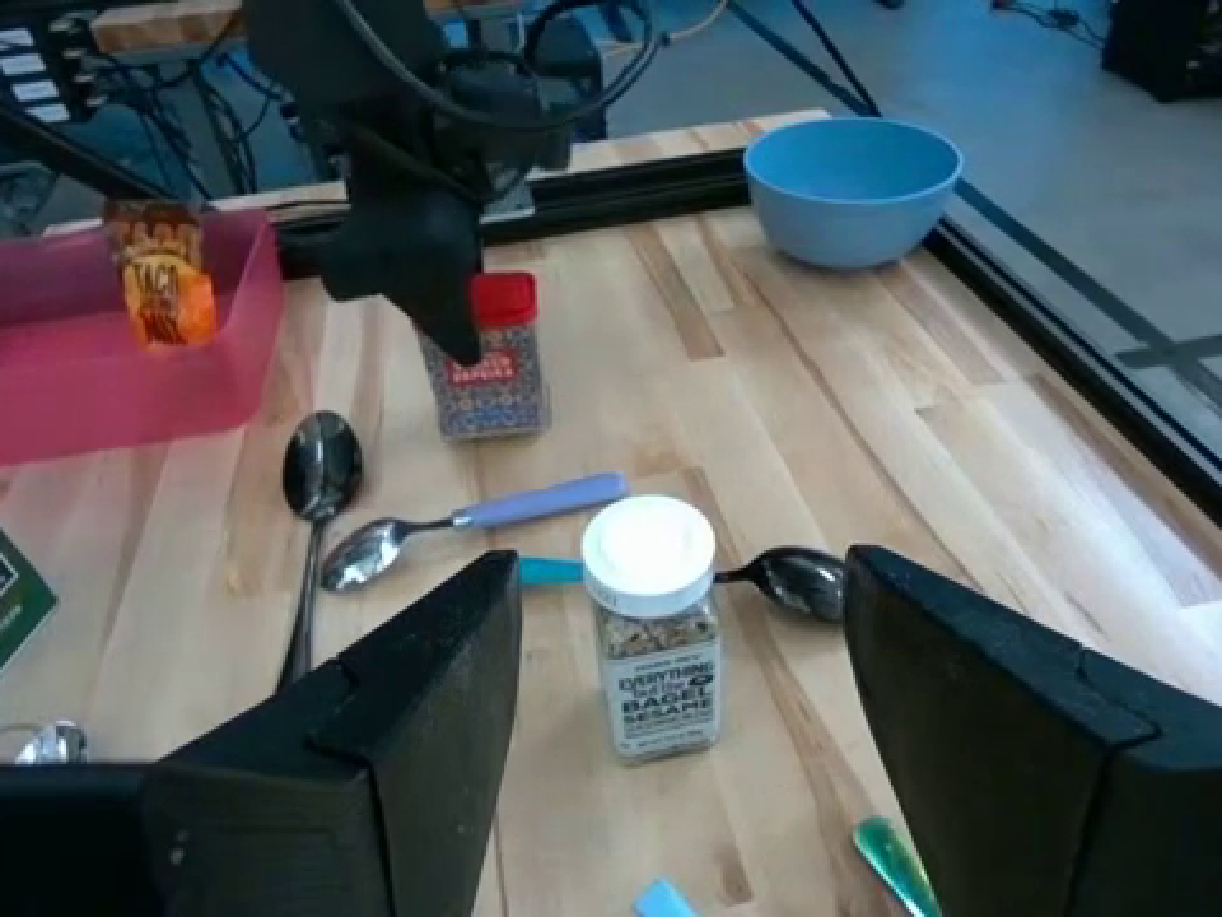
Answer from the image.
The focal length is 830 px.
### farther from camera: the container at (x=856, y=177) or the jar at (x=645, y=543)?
The container

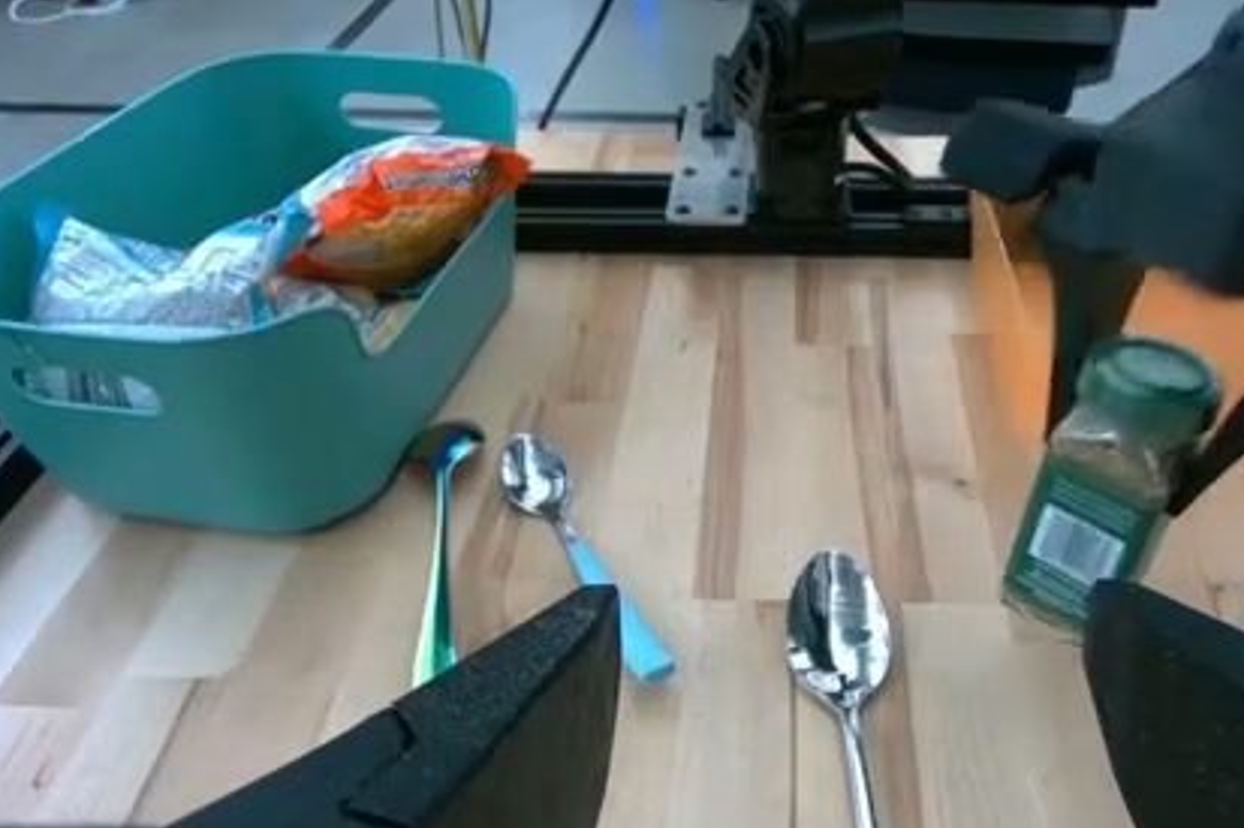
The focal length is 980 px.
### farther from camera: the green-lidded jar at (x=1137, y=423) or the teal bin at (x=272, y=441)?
The teal bin

